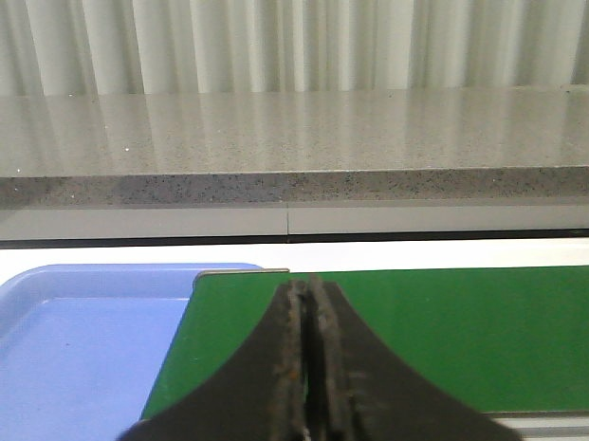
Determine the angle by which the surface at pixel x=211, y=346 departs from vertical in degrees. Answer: 89 degrees
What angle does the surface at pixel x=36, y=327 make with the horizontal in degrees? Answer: 1 degree
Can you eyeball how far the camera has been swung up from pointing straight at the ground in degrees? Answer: 66 degrees
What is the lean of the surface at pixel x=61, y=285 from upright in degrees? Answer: 18 degrees
